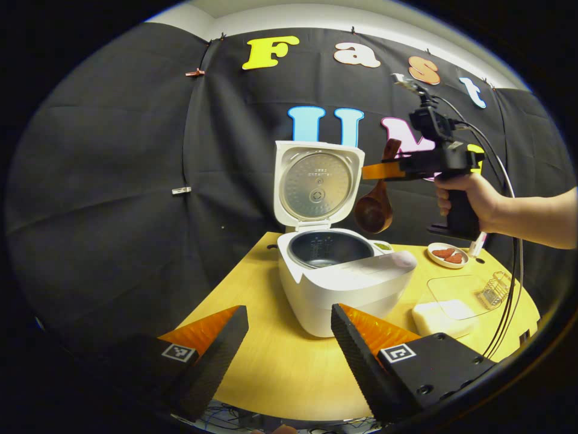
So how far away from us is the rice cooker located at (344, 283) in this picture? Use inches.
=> 10.3
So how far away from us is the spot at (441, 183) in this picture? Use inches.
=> 8.0
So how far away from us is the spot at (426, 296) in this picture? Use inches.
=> 13.8
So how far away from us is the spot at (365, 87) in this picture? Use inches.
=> 25.3
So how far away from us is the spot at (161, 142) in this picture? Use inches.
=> 24.8
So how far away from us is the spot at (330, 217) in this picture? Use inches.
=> 21.9
